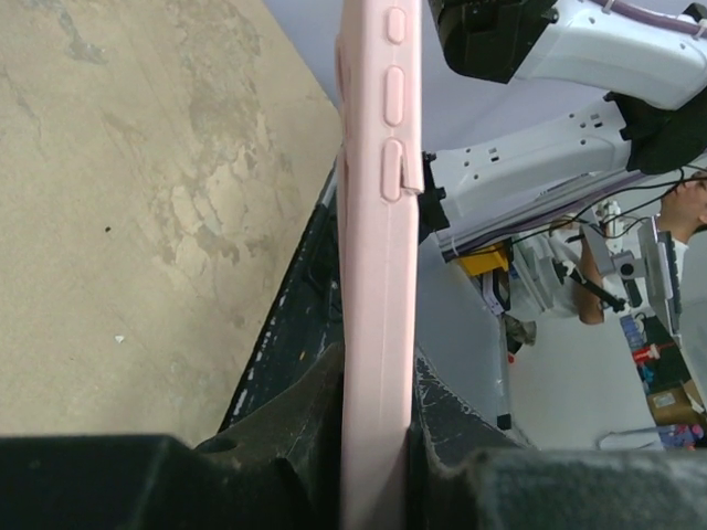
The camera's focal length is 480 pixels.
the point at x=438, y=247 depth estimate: 89 cm
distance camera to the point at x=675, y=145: 40 cm
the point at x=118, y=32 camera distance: 42 cm
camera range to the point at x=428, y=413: 8 cm
